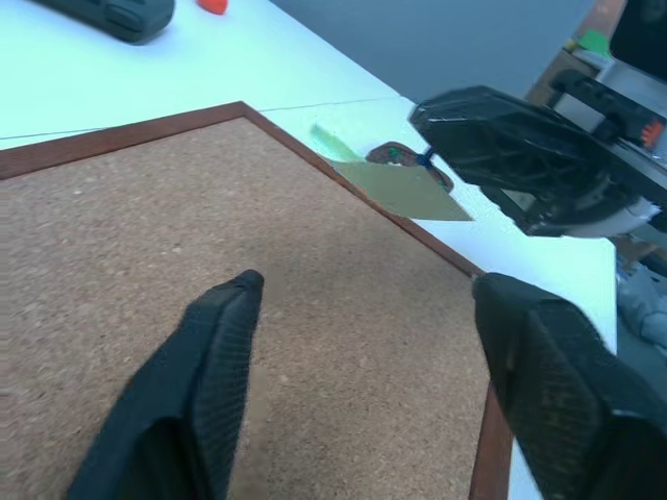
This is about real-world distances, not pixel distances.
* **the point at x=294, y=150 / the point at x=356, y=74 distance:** 383mm
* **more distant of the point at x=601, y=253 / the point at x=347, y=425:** the point at x=601, y=253
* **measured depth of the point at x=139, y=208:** 216mm
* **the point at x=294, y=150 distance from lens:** 341mm
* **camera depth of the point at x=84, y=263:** 178mm
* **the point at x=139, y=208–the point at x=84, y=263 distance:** 47mm
